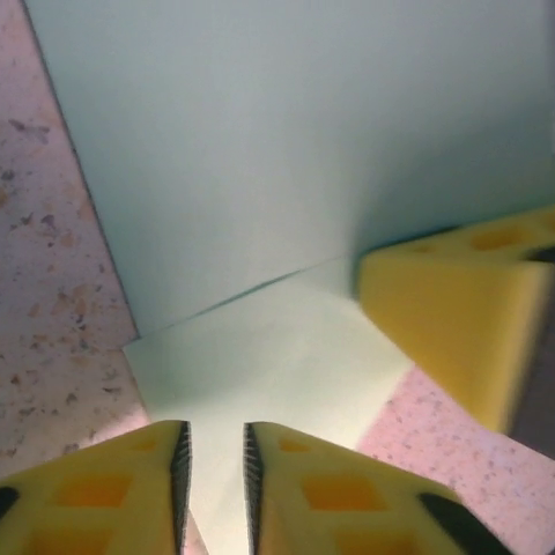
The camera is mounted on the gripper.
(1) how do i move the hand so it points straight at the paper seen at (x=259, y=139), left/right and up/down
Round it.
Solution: Move 1 centimetre to the right and 5 centimetres up.
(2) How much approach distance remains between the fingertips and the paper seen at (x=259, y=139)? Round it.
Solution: Approximately 4 centimetres.
